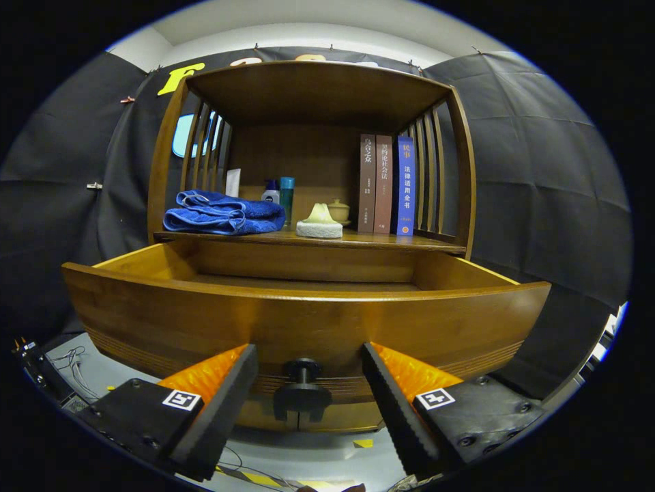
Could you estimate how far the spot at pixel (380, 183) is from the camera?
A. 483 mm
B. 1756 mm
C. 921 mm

A

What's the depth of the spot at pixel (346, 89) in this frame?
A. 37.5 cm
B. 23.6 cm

A

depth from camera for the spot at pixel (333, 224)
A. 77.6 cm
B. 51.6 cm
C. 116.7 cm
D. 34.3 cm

D

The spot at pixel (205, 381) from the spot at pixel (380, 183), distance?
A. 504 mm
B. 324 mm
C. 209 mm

A

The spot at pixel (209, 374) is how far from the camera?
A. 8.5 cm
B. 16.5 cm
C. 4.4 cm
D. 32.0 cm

A

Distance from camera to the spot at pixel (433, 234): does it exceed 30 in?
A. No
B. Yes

A

